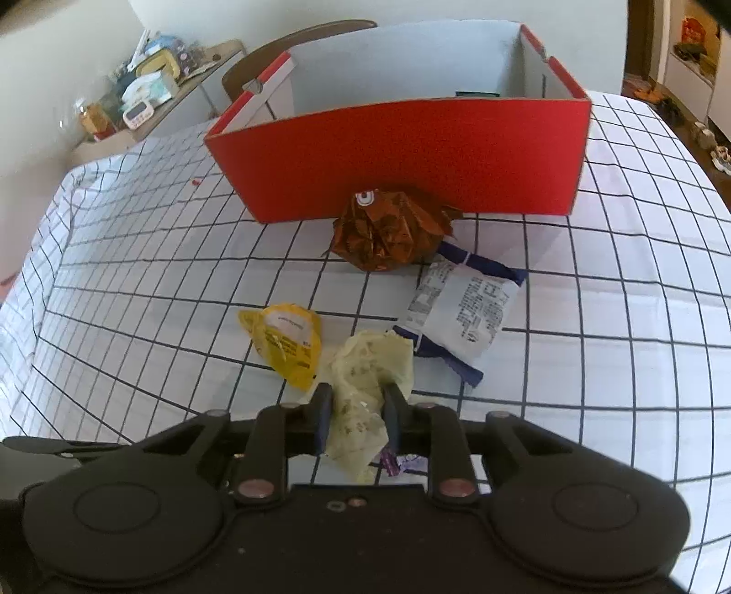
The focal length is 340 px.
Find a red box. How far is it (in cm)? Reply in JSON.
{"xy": [361, 110], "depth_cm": 18.3}
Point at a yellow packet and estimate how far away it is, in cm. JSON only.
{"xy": [285, 331], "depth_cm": 20.5}
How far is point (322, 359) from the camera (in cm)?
22.9
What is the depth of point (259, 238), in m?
0.309
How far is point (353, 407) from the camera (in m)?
0.130
